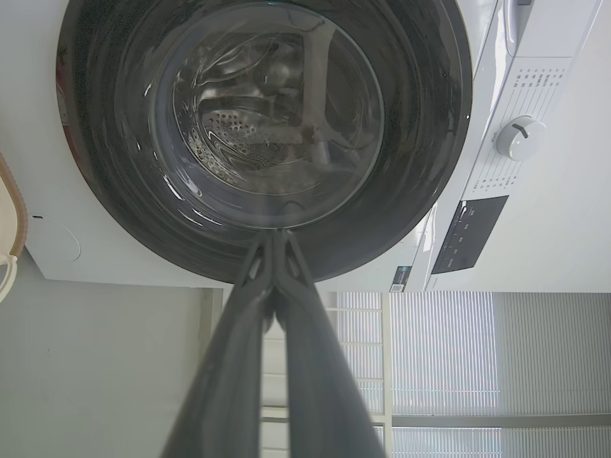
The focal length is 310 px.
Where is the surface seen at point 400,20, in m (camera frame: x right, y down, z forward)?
(0.097, -0.217, 0.321)

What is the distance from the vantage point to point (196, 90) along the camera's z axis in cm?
42.2

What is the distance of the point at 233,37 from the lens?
0.38 m

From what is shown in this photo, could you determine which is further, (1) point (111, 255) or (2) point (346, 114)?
(1) point (111, 255)

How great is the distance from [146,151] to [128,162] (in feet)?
0.09

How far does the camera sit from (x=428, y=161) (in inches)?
16.13

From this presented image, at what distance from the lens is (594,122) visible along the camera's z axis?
0.45 meters

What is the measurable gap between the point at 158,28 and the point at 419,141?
33.3 centimetres

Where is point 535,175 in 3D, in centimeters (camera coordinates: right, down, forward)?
(34.9, -8.1, 49.4)

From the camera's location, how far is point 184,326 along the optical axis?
1.49 meters

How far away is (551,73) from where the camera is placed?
1.284ft

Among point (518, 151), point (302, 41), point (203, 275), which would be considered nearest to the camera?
point (302, 41)

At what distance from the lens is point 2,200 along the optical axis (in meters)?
0.38

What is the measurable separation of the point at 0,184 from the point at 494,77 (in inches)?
25.35

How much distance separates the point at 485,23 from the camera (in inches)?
13.63

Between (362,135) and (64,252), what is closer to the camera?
(362,135)

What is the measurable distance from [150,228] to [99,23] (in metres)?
0.27

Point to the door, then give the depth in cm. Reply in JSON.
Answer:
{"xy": [130, 203], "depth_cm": 43.0}
